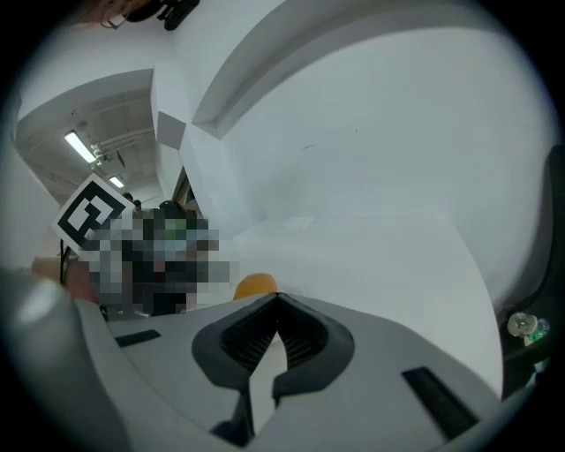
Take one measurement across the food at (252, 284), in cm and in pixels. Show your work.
True span ≈ 6.6 cm
Opposite edges: (235, 288), (275, 281)
Apparent span = √((275 - 235)² + (288 - 281)²) = 41 px
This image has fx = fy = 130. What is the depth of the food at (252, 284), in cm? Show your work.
Depth = focal length × true span / apparent span = 130 × 6.6 / 41 = 20.9 cm
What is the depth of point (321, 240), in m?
0.39
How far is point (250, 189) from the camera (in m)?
0.77
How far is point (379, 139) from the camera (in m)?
0.29
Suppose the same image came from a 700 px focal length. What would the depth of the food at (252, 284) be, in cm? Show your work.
Depth = focal length × true span / apparent span = 700 × 6.6 / 41 = 112.7 cm
